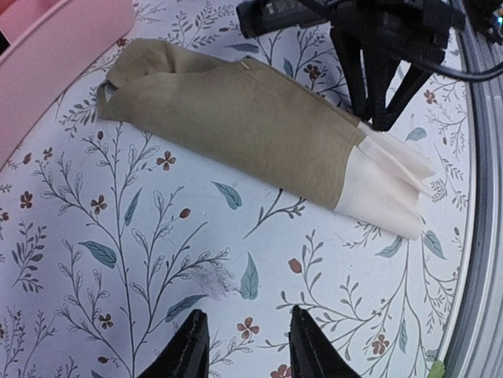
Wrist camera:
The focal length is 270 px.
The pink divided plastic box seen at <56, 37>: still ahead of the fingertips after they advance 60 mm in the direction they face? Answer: yes
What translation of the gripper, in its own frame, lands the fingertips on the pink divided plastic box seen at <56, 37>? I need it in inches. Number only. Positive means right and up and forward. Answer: (-6.0, 5.0, 4.9)
